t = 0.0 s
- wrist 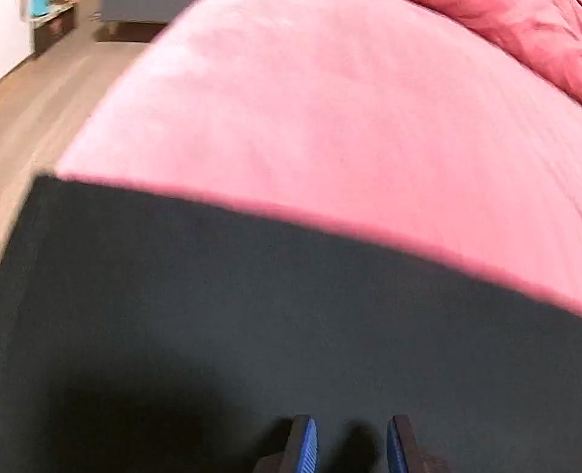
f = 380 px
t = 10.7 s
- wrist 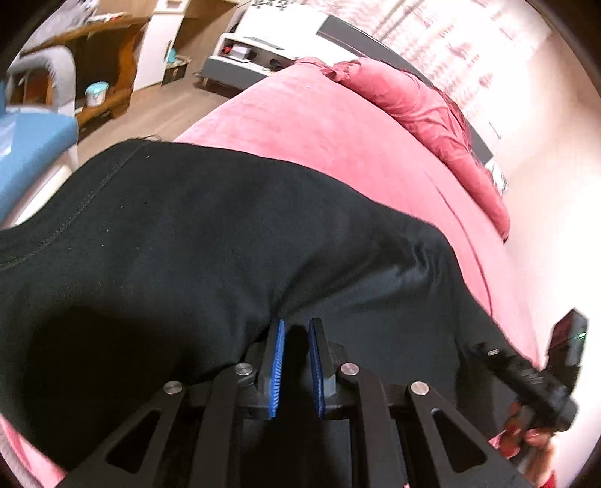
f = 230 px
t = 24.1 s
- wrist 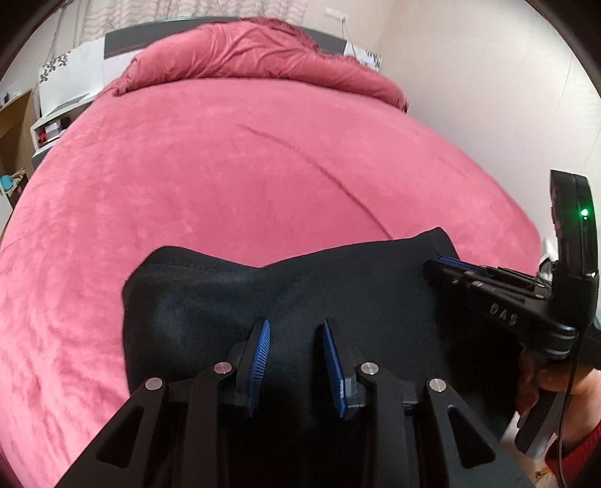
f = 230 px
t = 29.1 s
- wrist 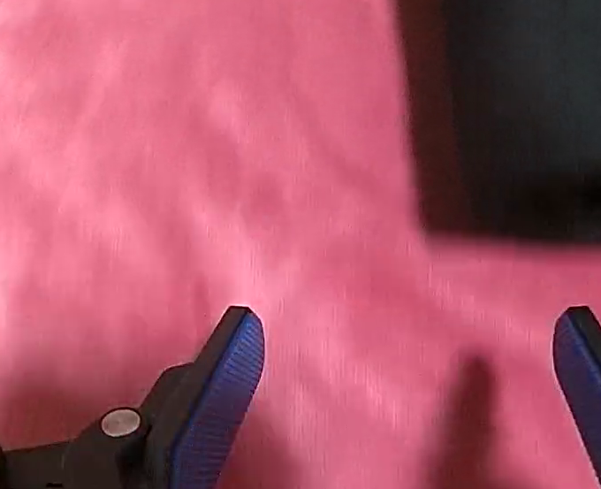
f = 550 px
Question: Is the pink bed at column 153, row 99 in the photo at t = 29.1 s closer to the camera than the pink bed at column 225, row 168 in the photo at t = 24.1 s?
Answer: Yes

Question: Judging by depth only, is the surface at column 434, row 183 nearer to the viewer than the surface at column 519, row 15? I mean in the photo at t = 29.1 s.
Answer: No

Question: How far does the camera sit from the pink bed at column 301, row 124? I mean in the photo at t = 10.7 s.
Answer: Around 318 mm

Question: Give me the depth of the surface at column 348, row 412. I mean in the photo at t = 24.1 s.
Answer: Around 66 mm

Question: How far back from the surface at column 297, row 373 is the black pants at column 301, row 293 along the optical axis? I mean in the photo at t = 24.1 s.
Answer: Around 35 mm

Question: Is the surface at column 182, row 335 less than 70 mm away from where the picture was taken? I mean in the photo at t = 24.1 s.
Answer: No

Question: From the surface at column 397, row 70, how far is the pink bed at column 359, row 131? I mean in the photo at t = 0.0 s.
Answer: Around 180 mm

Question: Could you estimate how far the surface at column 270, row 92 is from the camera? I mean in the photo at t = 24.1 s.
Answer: Around 569 mm

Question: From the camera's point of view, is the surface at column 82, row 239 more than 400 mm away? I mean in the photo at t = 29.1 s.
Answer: No

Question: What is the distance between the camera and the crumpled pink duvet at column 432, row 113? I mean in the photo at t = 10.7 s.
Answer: Around 869 mm

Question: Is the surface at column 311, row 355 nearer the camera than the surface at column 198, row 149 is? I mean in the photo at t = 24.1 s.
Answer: Yes

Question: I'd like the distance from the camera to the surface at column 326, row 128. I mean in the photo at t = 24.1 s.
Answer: Around 425 mm

